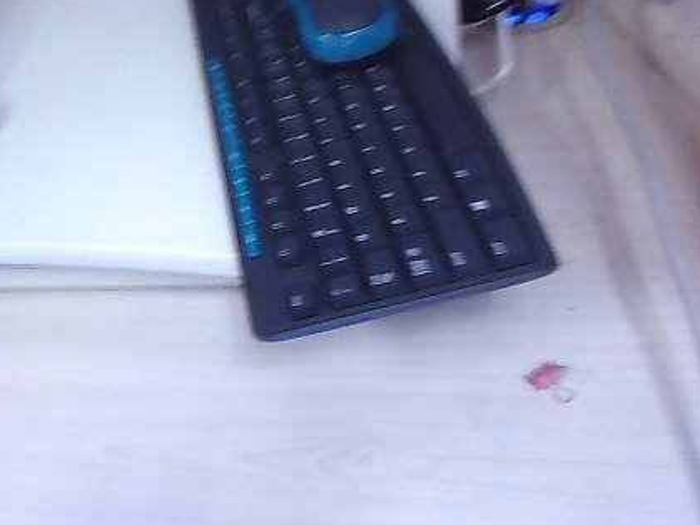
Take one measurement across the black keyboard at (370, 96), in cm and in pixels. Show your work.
Actual size ≈ 14.5 cm
Edges: (215, 134), (459, 75)
Size in the image = sqrt((459 - 215)^2 + (134 - 75)^2) = 251 px
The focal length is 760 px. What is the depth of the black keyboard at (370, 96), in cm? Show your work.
Depth = focal length * actual size / size in the image = 760 * 14.5 / 251 = 43.9 cm
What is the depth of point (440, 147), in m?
0.400
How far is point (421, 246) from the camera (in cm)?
35.8
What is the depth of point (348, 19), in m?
0.443
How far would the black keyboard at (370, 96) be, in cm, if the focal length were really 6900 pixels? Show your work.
Depth = focal length * actual size / size in the image = 6900 * 14.5 / 251 = 398.6 cm
